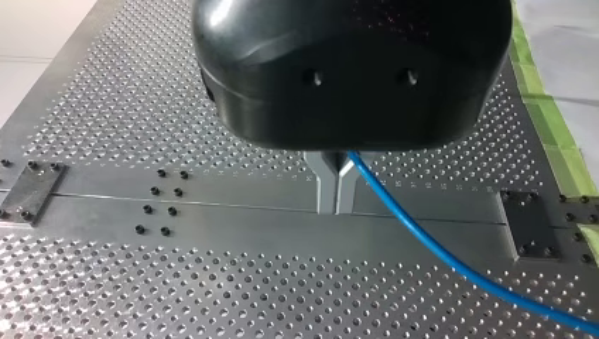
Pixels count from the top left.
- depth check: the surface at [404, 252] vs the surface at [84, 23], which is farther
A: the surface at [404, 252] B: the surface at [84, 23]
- B
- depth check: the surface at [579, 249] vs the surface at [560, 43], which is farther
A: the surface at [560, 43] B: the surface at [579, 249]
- A
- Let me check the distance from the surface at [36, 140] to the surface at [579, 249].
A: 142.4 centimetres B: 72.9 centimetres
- B
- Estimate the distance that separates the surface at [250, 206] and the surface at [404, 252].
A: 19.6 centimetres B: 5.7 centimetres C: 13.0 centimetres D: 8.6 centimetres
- A
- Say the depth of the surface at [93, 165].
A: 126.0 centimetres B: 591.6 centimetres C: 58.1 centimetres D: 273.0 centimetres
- C
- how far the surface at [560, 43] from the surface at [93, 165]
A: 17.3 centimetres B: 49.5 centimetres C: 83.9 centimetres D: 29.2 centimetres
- C
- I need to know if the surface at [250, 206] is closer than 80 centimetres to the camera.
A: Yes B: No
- A
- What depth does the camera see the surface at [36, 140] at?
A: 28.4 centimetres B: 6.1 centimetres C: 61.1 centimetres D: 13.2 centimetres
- C
